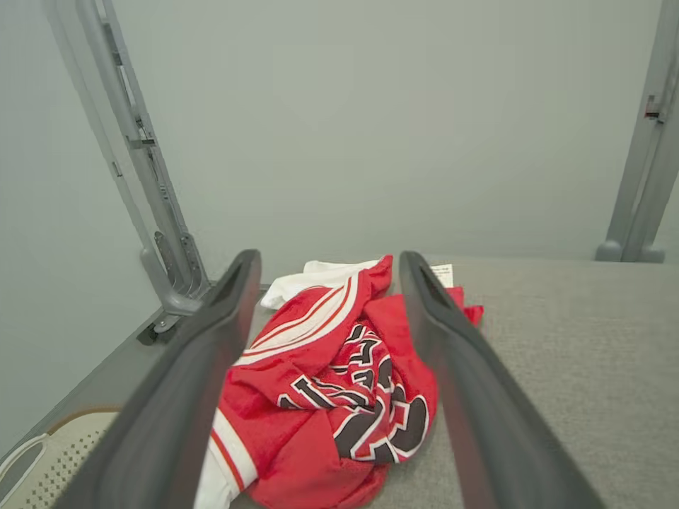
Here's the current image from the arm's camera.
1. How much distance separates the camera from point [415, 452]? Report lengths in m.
0.242
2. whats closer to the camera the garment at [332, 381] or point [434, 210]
garment at [332, 381]
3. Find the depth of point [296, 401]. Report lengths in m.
0.243
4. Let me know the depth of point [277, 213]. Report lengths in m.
0.828
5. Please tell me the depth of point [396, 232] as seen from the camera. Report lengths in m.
0.776
